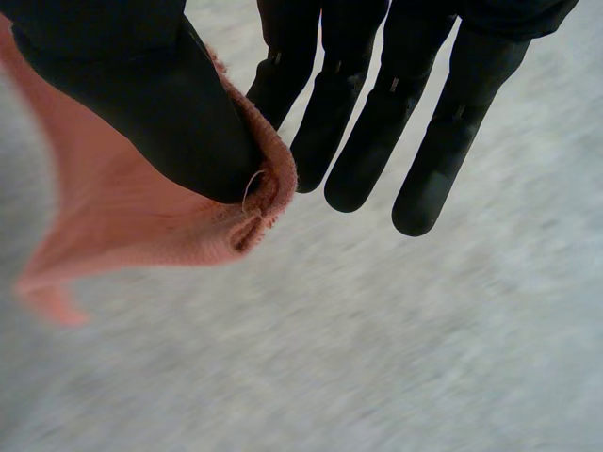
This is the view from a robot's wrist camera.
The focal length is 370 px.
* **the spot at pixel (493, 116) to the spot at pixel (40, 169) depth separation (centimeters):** 17
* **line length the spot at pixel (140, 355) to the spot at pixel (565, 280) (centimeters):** 66
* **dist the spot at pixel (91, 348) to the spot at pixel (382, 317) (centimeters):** 38
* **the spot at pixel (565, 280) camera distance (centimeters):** 61
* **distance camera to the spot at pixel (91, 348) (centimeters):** 45
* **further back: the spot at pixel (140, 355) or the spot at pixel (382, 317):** spot at pixel (382, 317)
